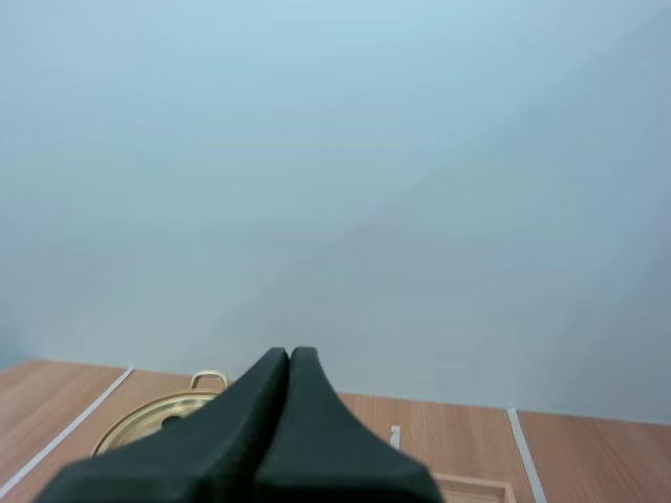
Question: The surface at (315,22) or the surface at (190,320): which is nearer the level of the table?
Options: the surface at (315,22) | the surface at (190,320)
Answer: the surface at (190,320)

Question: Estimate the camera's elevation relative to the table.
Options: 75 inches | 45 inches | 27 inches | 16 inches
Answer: 16 inches

